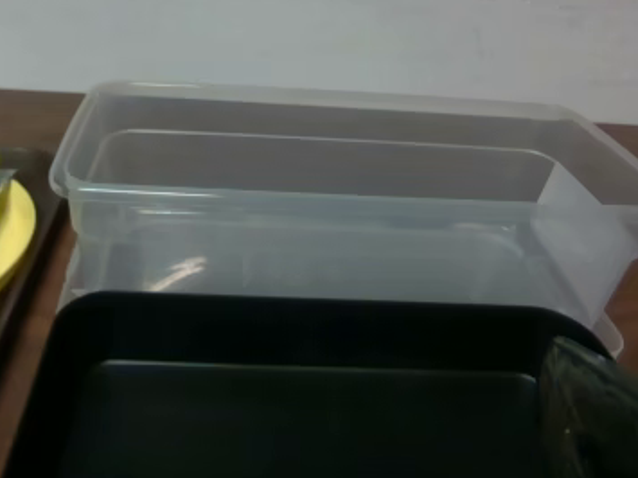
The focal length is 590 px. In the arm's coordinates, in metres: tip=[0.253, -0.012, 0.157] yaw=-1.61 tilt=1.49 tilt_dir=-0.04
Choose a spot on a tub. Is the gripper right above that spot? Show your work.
Tub: pixel (351, 202)
Spot straight below the gripper: below the picture
Gap right in the picture ≈ 0.055 m
Gap up in the picture ≈ 0.173 m
Picture right, in the arm's axes = (cos(yaw), sin(yaw)) = (cos(-1.61), sin(-1.61)) = (-0.039, -0.999)
Picture up, in the arm's axes = (-sin(yaw), cos(yaw)) = (0.999, -0.039)
Move = gap right × picture right + gap up × picture up = 0.055 × (-0.039, -0.999) + 0.173 × (0.999, -0.039) = (0.171, -0.062) m
New position = tip + move = (0.253, -0.012) + (0.171, -0.062) = (0.424, -0.074) m
Distance to move = √(0.171² + (-0.062)²) = 0.182 m
Lined up (within 0.02 m)? 0.182 ≥ 0.02, so no
